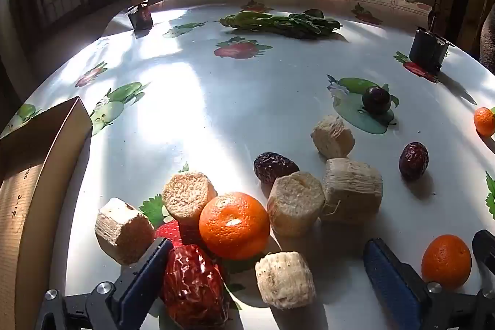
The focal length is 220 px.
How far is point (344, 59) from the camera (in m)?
0.240
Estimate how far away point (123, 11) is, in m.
0.406
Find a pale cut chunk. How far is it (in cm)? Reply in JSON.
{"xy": [124, 231], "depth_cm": 8.7}
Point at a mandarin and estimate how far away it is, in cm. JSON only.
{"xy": [235, 227], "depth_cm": 9.1}
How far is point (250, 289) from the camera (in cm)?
9.8
